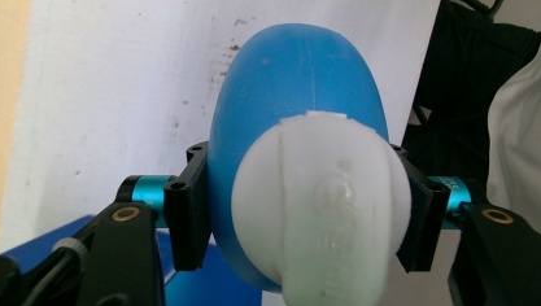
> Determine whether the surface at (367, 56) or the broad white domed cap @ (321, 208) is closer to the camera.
I'd say the broad white domed cap @ (321, 208).
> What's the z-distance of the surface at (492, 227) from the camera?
It's about 6.5 cm away.
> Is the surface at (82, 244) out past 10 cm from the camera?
no
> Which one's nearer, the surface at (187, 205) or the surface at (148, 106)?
The surface at (187, 205) is closer.
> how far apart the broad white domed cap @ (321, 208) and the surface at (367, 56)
They're about 35.2 cm apart.
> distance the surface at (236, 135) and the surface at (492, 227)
6.6 cm
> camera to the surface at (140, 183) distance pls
Somewhere near 8.1 cm.
